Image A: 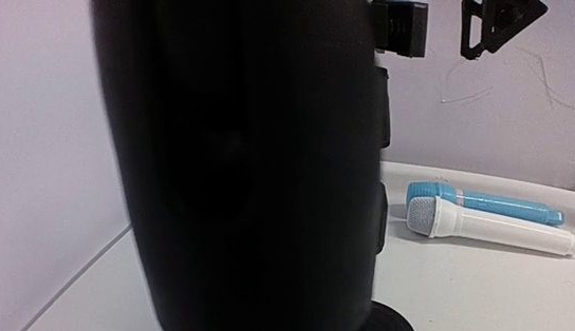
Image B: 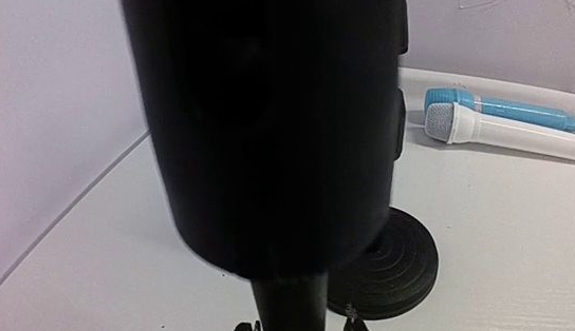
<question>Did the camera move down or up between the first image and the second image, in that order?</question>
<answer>down</answer>
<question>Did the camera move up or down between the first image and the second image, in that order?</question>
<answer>down</answer>
